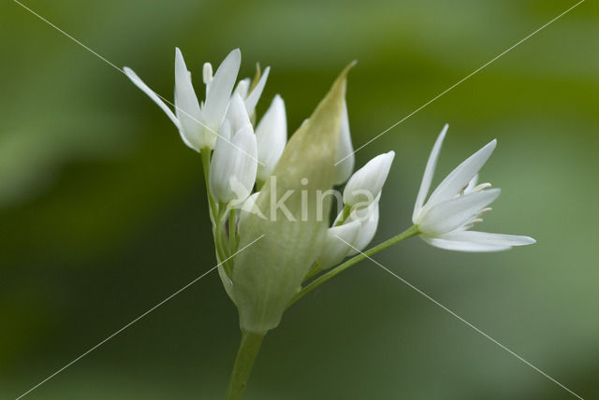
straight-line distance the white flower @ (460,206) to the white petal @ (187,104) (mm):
28
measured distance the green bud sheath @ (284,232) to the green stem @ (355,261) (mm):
8
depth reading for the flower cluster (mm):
85
